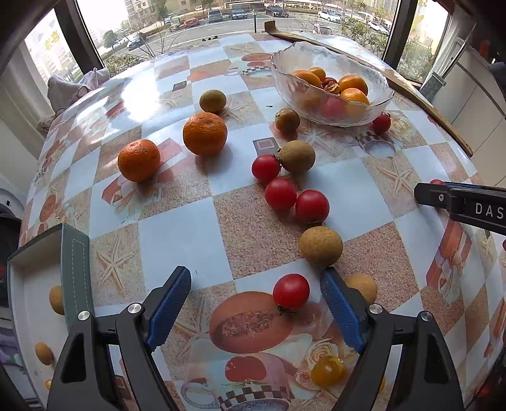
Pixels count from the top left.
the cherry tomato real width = 0.02 m.
